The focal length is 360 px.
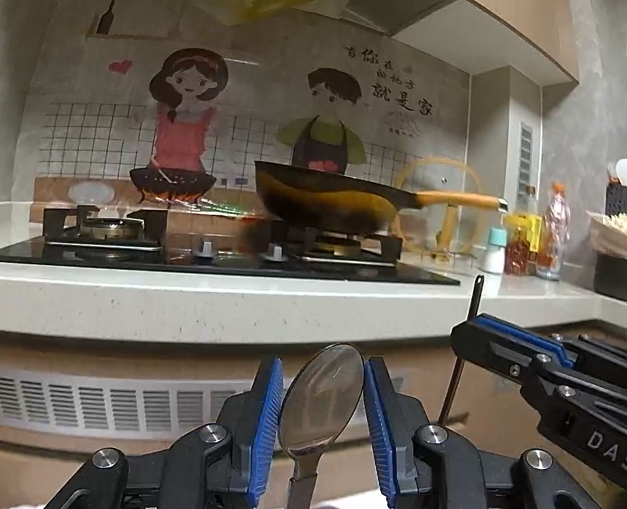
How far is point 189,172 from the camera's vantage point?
84.3cm

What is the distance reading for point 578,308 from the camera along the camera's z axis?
0.581 m

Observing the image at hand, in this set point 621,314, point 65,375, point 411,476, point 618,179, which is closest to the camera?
point 411,476

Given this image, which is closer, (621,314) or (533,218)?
(621,314)

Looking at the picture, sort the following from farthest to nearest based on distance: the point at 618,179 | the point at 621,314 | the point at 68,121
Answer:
the point at 618,179
the point at 68,121
the point at 621,314

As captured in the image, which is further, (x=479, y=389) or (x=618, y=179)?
(x=618, y=179)

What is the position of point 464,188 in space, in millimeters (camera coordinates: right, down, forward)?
(524, -234, 1150)

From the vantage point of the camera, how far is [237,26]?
2.667 ft

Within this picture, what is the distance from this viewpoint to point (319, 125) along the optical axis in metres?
0.944

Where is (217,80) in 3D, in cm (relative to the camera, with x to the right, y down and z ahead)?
(-24.8, -45.3, 82.6)

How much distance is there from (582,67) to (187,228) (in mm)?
1351

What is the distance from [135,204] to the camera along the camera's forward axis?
0.806 meters

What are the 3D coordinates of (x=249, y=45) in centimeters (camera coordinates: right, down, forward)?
(-17.4, -56.5, 83.6)

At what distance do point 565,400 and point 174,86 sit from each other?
37.55 inches

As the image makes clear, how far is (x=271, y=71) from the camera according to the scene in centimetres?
87.2

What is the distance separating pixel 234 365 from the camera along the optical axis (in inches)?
14.35

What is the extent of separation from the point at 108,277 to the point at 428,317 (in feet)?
1.197

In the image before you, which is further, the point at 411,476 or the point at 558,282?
the point at 558,282

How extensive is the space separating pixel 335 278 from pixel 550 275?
77.7 cm

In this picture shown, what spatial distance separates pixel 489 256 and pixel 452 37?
26.38 inches

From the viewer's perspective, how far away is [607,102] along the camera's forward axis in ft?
2.517

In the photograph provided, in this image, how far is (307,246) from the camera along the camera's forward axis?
1.995 feet

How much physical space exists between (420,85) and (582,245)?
2.392 ft
